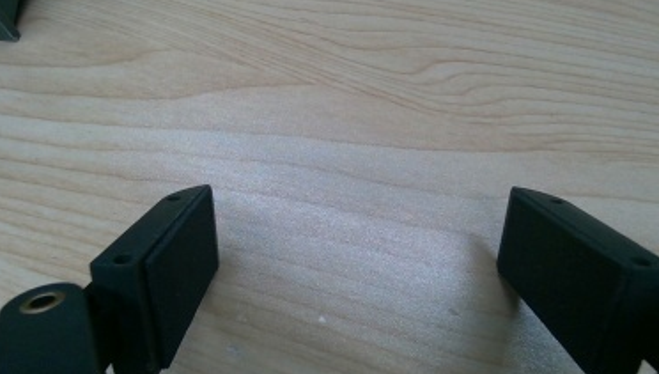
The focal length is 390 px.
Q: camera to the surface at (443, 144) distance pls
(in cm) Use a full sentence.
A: The surface at (443, 144) appears at a camera distance of 12.2 centimeters.
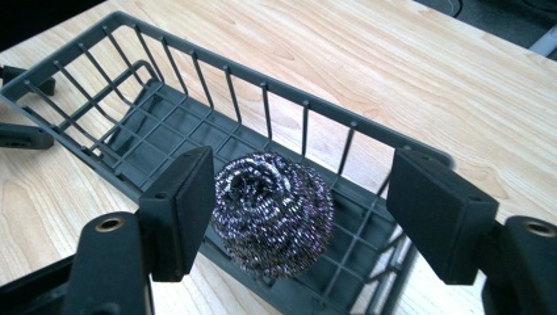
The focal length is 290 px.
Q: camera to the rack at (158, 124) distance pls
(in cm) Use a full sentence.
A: The rack at (158, 124) appears at a camera distance of 22.5 centimeters.
